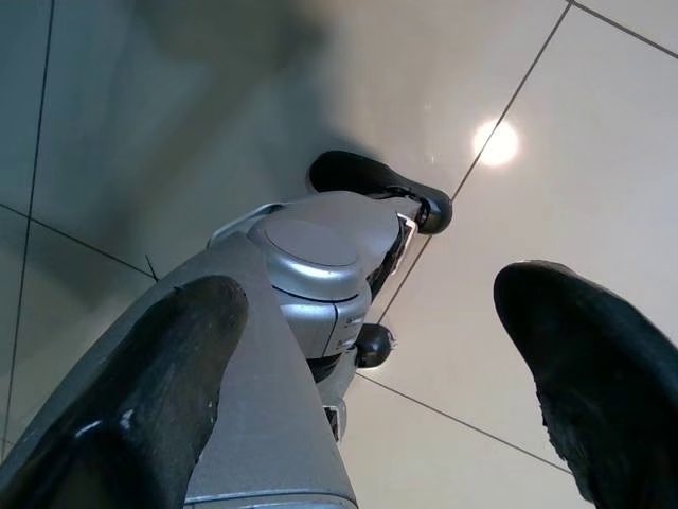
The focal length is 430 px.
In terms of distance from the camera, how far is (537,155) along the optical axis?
53.0cm

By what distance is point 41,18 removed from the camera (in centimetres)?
55.0

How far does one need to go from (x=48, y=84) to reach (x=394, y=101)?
0.468 m

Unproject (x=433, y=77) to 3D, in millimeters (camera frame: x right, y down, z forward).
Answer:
(113, -197, 500)

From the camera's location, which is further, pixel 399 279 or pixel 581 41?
pixel 399 279

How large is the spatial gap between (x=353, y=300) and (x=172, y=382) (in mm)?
187

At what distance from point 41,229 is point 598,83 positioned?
83.8 cm

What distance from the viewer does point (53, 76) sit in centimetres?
57.5

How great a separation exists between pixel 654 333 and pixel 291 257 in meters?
0.186

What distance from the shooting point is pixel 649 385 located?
2.38 inches

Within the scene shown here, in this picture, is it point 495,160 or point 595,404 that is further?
point 495,160

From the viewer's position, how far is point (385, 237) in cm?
32.8

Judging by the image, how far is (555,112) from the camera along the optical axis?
51.2cm

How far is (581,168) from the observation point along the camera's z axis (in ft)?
1.723

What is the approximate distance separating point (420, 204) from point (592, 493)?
1.539ft

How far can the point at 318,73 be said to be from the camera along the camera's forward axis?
0.517 m

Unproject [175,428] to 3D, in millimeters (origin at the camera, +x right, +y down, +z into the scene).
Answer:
(-26, 29, 68)

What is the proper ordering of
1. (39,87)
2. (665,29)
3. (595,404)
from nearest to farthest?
(595,404) < (665,29) < (39,87)

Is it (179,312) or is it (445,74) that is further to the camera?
(445,74)

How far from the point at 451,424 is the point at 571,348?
0.699m

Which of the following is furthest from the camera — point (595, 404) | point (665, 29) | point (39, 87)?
point (39, 87)

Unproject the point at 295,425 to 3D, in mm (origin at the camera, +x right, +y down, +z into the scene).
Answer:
(-13, 56, 134)

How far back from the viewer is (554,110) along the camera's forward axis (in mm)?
511
